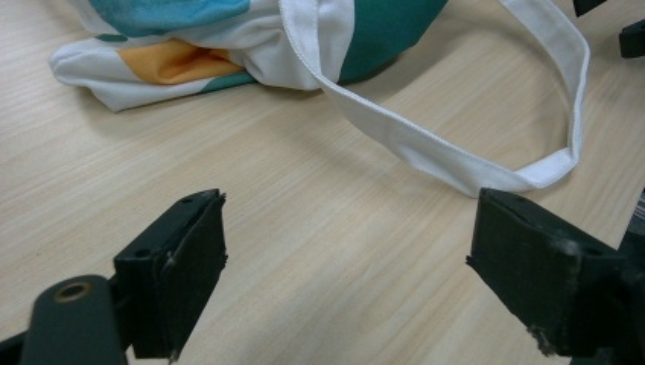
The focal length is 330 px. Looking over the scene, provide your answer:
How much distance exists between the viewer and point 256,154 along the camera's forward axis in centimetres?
19.0

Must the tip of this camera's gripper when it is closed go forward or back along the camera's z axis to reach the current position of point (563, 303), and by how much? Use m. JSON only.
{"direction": "back", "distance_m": 0.047}

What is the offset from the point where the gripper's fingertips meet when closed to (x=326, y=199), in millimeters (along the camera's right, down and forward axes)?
(-8, 2, 61)

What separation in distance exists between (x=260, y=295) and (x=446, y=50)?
0.843ft

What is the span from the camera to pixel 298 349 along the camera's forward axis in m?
0.127

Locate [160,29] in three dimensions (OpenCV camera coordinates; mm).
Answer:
(-101, -96, 205)

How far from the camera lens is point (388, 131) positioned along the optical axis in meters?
0.177

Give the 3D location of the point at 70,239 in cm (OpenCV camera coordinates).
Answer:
(-11.3, 2.5, 14.7)

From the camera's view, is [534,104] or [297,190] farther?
[534,104]

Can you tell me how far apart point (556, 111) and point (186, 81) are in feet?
0.871

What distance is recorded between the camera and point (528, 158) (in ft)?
0.683

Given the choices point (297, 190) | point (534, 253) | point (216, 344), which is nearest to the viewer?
point (534, 253)

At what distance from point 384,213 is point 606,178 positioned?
0.487ft

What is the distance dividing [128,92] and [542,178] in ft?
0.824

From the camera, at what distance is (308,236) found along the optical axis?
159 mm

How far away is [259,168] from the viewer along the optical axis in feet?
0.604

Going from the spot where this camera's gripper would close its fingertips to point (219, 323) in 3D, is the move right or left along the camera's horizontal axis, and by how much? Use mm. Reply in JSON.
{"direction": "left", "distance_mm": 50}

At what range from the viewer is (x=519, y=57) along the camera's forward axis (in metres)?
0.293

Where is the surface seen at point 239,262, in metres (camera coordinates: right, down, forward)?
(-0.037, 0.036, 0.147)

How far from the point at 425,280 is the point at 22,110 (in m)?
0.245

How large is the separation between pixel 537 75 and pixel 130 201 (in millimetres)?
315

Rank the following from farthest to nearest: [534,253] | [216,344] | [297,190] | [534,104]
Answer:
[534,104] > [297,190] > [216,344] > [534,253]

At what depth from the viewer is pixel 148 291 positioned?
61 mm

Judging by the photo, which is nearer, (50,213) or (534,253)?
(534,253)

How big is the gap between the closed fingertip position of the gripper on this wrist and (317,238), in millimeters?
51

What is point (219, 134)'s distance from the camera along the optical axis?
19.8cm

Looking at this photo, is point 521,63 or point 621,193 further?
point 521,63
